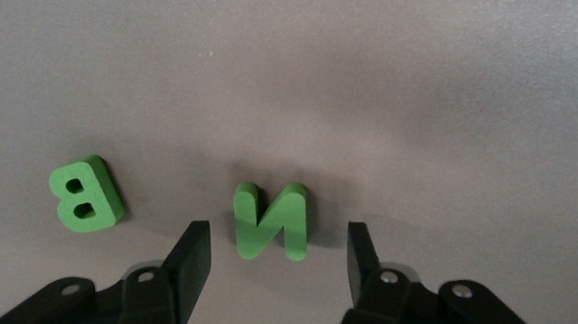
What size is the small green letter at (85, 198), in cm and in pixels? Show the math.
True size ≈ 3.1 cm
Edges: (70, 163), (99, 229)
Size in pixels = sqrt((99 - 70)^2 + (229 - 163)^2) = 72 px
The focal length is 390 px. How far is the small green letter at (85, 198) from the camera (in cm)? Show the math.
Distance = focal length * true size / size in pixels = 390 * 3.1 / 72 = 16.8 cm
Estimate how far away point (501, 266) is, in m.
0.165
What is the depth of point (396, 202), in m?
0.161
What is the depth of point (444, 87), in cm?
14.7
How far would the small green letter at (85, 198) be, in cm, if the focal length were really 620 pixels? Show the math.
Distance = focal length * true size / size in pixels = 620 * 3.1 / 72 = 26.7 cm
